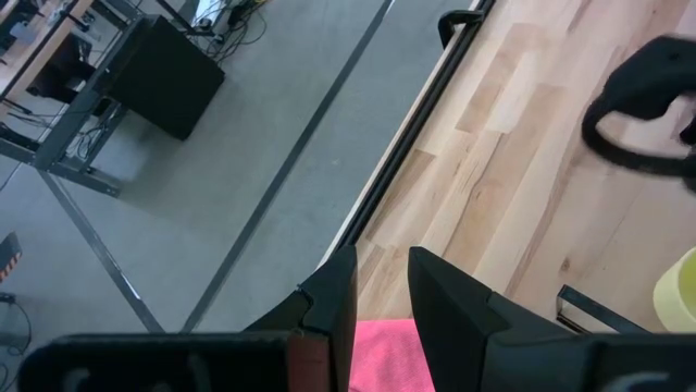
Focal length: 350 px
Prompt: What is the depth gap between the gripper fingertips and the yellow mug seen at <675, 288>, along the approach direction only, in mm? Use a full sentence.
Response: Only counting the approach direction, the yellow mug seen at <675, 288> is forward of the fingertip plane by 157 mm.

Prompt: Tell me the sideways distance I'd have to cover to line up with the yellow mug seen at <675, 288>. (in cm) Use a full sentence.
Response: Lining my fingers up with the yellow mug seen at <675, 288> takes a sideways move of 26.5 cm to the right.

